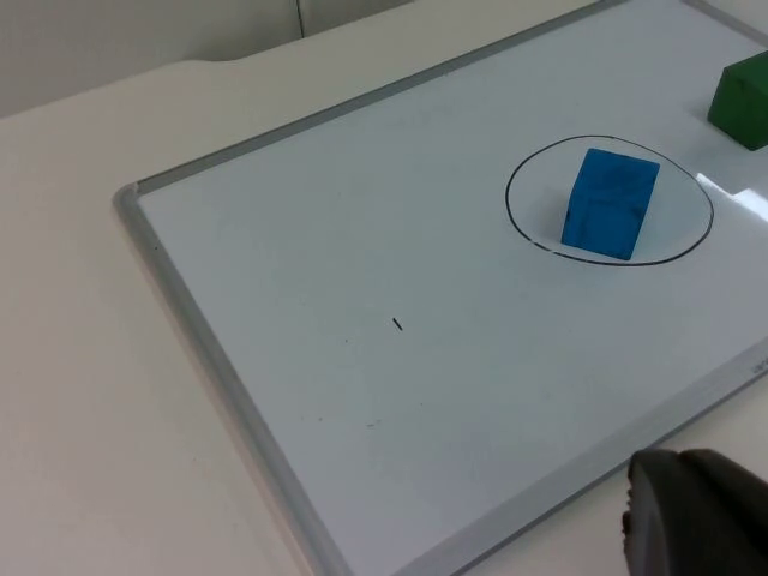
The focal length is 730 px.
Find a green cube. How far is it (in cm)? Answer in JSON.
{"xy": [739, 105], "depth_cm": 57.4}
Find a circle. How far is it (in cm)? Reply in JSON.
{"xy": [678, 221], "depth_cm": 53.5}
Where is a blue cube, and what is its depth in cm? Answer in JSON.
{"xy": [615, 185], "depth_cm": 48.6}
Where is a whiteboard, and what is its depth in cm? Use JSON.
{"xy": [433, 375], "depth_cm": 45.8}
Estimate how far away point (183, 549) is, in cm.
39.3
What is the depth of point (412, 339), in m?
0.477
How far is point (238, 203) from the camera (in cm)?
57.1
